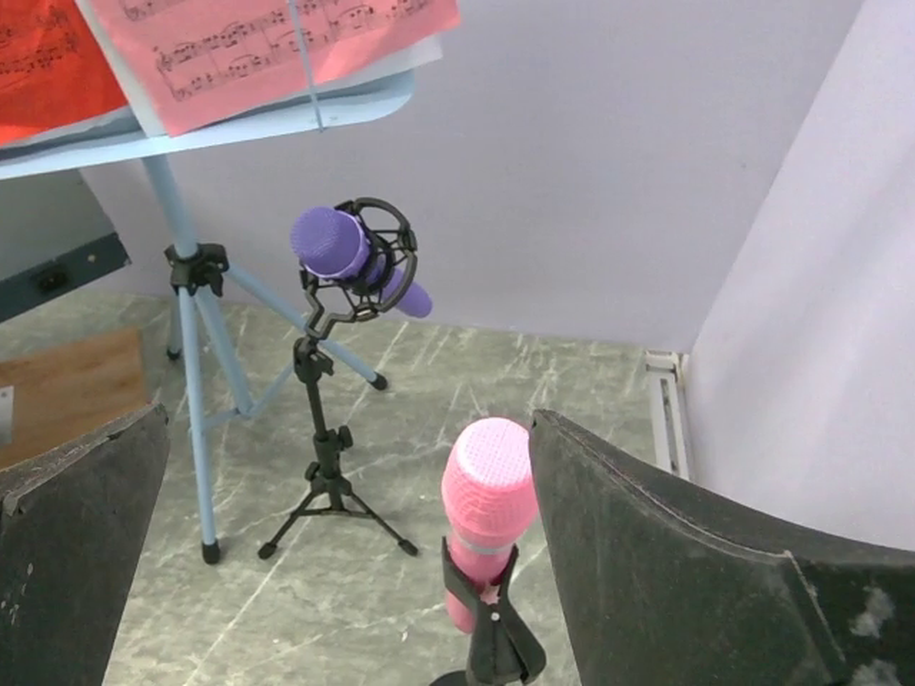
Prompt: Drawing a vertical divider line midway between the tripod near (313, 363) and the pink microphone near (489, 500), which side of it is the tripod near (313, 363) on, left or right?
1. left
2. right
Response: 1.

Prompt: Suppose the tripod near (313, 363) were placed in the pink microphone near (489, 500)'s spot. Would it appear smaller in the camera image than it does now?
1. no
2. yes
Response: 1.

Prompt: If a function returns true when its first argument is farther from the camera, does `check(the pink microphone near (489, 500), the tripod near (313, 363))` return true?
1. no
2. yes
Response: 1.

Prompt: If this image were spun half a turn, would the gripper appear left of the pink microphone near (489, 500)?
1. yes
2. no
Response: 2.

Prompt: If the photo is trimmed a little at a time from the bottom, which of the pink microphone near (489, 500) or the tripod near (313, 363) gets cut off first?
1. the pink microphone
2. the tripod
Response: 1.

